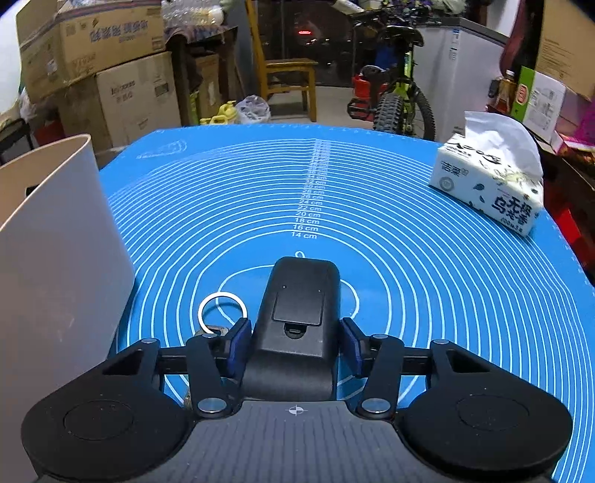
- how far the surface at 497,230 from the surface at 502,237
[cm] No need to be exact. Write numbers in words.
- one centimetre
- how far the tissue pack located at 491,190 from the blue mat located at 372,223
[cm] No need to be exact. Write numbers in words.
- fourteen centimetres
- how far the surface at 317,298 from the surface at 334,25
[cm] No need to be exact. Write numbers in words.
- three hundred five centimetres
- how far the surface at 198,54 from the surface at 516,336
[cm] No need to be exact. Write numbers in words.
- one hundred fifty centimetres
